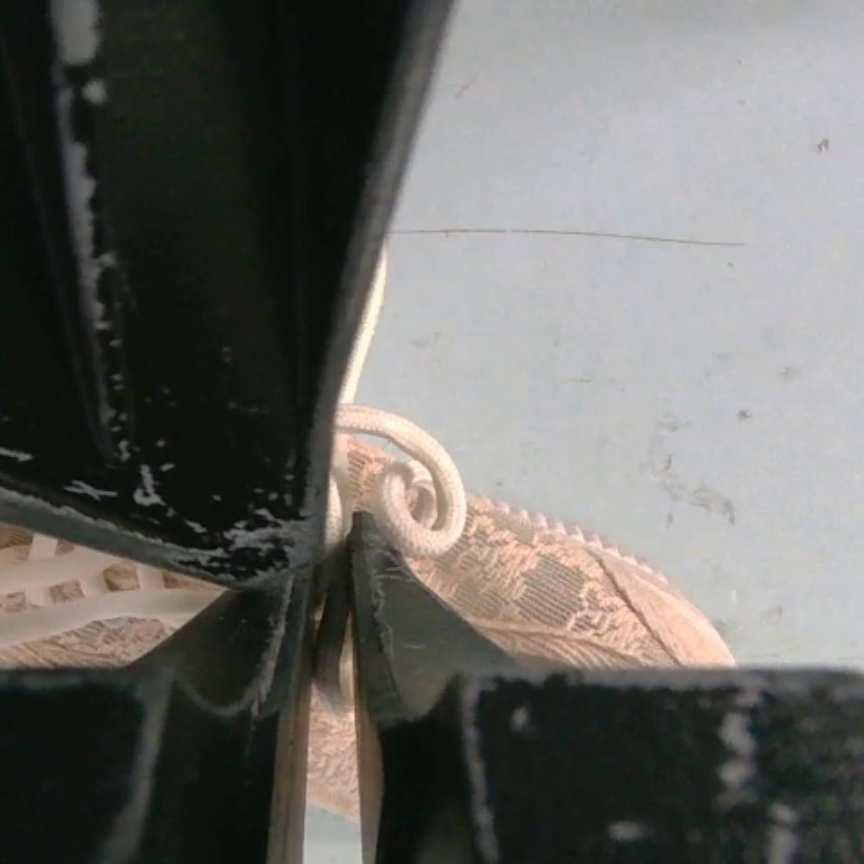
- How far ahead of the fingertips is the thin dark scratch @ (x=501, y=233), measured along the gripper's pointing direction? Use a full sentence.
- To be level with the thin dark scratch @ (x=501, y=233), the gripper must still advance 10 centimetres.
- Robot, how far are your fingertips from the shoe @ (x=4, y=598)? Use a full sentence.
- From the fingertips, the distance to the shoe @ (x=4, y=598) comes to 8 centimetres.
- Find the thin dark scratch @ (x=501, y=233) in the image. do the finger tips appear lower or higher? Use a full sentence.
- In the image, the finger tips appear lower than the thin dark scratch @ (x=501, y=233).
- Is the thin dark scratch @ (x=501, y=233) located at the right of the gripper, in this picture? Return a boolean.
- True
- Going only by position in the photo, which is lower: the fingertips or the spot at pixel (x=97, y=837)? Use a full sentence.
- The spot at pixel (x=97, y=837) is lower in the photo.
